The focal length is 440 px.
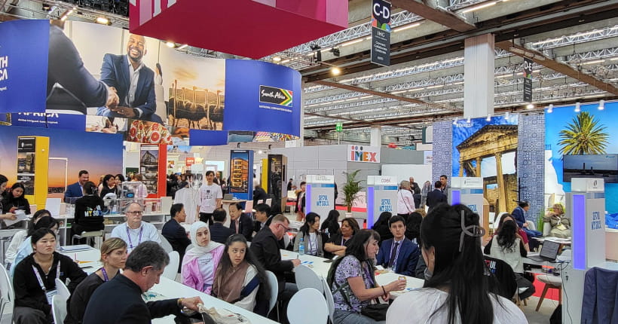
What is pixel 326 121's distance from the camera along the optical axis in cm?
2589

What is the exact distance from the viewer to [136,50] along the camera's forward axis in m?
7.63

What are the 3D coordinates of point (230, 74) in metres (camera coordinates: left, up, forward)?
(1.55, 1.73, 8.74)

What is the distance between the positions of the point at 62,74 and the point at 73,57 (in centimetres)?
32

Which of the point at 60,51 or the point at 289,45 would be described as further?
the point at 60,51

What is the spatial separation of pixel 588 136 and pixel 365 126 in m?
16.9

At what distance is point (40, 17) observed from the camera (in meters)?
10.4

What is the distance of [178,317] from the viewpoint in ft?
8.73

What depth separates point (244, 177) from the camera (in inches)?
560

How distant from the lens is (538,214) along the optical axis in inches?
387

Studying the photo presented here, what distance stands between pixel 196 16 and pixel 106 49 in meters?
5.80

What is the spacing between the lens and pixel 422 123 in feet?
84.8

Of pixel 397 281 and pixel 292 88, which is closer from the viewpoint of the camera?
pixel 397 281

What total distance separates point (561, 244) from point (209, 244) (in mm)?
4874

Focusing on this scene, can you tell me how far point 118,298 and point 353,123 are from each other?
23803 mm

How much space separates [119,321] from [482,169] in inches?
378

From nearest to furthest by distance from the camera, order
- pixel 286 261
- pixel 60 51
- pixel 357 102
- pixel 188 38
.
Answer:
1. pixel 188 38
2. pixel 286 261
3. pixel 60 51
4. pixel 357 102

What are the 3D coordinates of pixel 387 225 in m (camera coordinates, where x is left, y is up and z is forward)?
(-1.01, -0.81, 5.67)

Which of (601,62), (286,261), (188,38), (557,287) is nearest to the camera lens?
(188,38)

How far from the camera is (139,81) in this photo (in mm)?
7695

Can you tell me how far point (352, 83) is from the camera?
16031 millimetres

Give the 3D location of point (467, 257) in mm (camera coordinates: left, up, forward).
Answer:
(-425, -255, 1189)

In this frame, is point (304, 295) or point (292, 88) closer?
point (304, 295)
